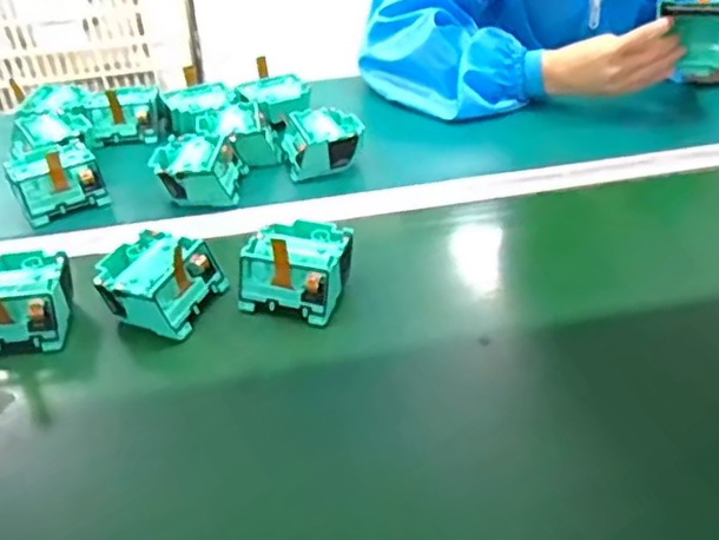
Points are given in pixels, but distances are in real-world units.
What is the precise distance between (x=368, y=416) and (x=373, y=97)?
20.13 inches

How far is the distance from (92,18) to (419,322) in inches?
41.37

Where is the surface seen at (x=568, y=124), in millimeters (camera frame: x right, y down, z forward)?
(246, -171, 847)

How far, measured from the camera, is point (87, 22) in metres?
1.326

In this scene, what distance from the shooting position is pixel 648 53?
753mm

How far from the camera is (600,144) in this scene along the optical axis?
840 mm

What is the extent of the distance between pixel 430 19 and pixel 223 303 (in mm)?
438

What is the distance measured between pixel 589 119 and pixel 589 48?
0.104 meters

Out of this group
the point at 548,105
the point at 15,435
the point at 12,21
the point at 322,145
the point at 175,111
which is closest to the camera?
the point at 15,435

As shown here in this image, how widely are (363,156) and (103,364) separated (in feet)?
1.572

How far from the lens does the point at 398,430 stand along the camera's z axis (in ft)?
1.597

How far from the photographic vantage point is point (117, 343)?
1.767 feet

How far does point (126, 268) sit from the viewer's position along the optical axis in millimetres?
540

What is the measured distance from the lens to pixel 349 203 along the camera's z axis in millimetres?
684

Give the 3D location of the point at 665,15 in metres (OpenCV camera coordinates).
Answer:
(0.317, -0.263, 0.746)

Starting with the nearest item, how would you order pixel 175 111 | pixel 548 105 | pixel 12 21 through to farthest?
1. pixel 175 111
2. pixel 548 105
3. pixel 12 21

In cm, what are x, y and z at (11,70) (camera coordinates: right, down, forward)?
(-64.1, -36.8, 132.5)

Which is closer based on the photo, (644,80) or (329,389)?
(329,389)

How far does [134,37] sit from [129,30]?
0.052 ft

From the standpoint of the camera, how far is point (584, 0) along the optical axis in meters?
0.901

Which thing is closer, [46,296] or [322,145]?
[46,296]

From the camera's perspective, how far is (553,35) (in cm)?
92.5

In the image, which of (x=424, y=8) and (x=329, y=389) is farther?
(x=424, y=8)
